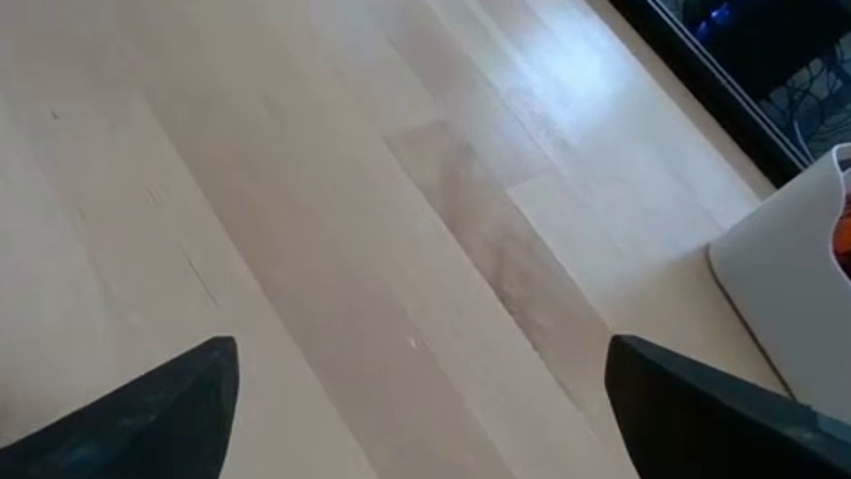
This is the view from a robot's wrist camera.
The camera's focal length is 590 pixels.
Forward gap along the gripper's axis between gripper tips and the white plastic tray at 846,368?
About 16.2 centimetres, forward only.
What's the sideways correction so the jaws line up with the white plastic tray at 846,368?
About 22.7 centimetres right, I think.
